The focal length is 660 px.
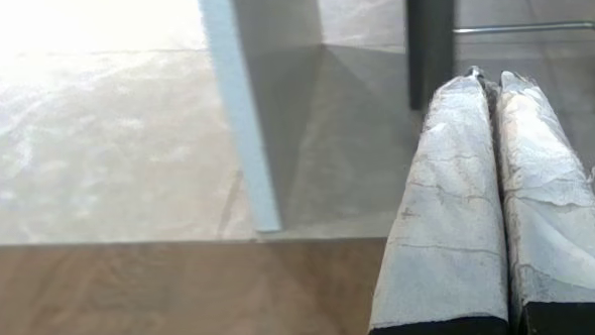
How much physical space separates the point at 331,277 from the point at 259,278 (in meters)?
0.109

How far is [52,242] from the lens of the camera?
1.180m

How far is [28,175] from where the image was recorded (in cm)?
132.8

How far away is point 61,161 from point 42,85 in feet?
1.044

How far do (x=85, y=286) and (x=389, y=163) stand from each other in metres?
0.532

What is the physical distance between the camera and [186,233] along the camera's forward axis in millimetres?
1143

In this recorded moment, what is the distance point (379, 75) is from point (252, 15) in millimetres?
543

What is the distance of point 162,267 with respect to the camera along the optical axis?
1093mm

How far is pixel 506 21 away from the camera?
5.177 ft

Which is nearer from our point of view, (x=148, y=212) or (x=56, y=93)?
(x=148, y=212)

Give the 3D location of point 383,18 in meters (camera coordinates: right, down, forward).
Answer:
(0.218, -0.378, 1.632)

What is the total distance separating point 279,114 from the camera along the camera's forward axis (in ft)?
3.625

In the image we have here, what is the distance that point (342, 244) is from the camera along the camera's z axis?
1.064 metres

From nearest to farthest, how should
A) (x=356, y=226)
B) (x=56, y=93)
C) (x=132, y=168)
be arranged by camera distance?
(x=356, y=226)
(x=132, y=168)
(x=56, y=93)

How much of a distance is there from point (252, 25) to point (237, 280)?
38.6 cm

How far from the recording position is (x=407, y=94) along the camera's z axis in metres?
1.300

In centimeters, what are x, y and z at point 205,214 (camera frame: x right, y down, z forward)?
(-15.0, 7.7, 116.9)

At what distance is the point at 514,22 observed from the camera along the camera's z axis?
1.564 metres

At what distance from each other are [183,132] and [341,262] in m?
0.491

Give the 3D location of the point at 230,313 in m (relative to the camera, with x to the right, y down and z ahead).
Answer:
(-0.092, 0.210, 1.002)

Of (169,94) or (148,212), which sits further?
(169,94)

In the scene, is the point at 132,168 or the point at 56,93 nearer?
the point at 132,168

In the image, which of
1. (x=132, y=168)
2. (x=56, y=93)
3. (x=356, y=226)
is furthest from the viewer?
(x=56, y=93)
